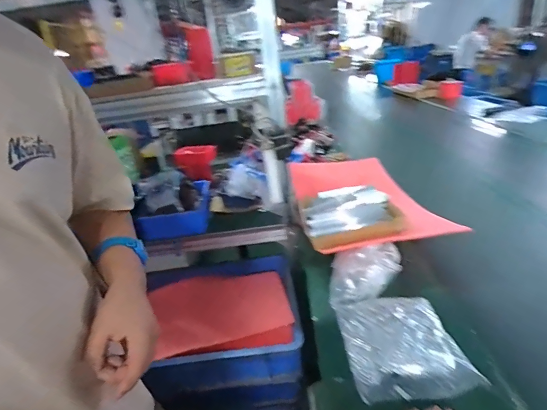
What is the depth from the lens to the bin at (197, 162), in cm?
153.4
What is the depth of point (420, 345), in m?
0.59
